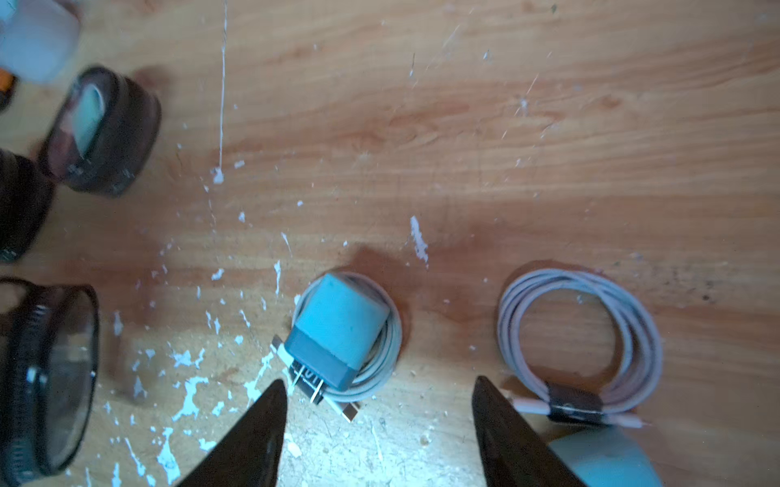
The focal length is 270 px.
- In this picture, the loose kit at (338,332) is left of the gripper or right? Answer in a sentence.
- To reach the loose kit at (338,332), the hand has to go left.
